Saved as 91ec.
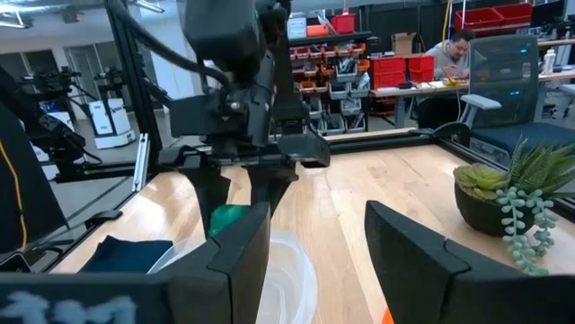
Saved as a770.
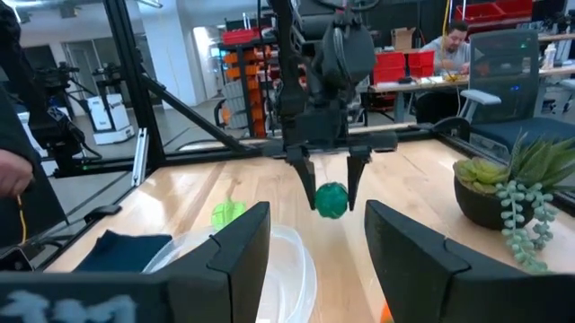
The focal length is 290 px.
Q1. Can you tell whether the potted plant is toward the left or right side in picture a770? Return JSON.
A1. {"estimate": "right"}

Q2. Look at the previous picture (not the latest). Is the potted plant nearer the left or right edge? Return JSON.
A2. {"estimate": "right"}

